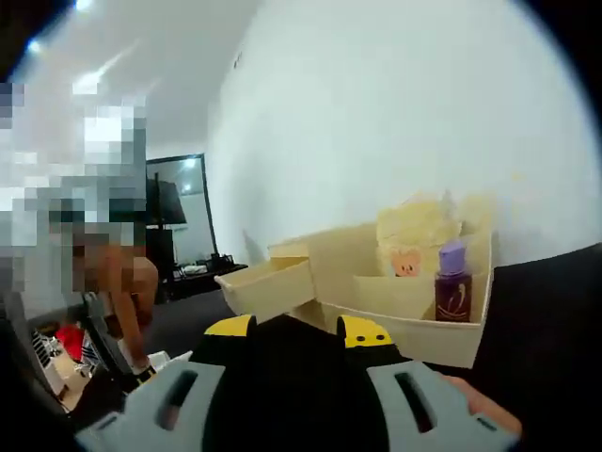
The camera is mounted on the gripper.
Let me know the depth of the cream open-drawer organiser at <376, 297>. It's roughly 26 centimeters from the lens.
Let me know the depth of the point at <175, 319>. It's roughly 41 centimeters from the lens.
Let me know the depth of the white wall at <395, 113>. It's roughly 37 centimeters from the lens.
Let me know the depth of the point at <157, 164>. It's roughly 213 centimeters from the lens.
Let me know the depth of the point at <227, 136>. It's roughly 140 centimeters from the lens.
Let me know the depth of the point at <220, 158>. It's roughly 164 centimeters from the lens.
